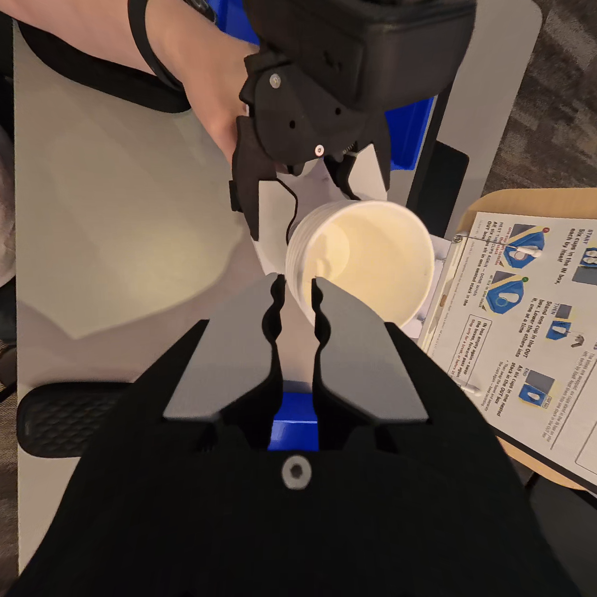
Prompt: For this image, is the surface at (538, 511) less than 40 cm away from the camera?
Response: No.

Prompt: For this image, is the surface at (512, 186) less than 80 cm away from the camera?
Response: No.

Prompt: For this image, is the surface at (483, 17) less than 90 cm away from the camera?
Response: Yes.

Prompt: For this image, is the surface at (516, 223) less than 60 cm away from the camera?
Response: Yes.

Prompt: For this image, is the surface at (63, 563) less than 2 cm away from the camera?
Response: No.

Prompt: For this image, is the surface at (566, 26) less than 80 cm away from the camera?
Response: No.

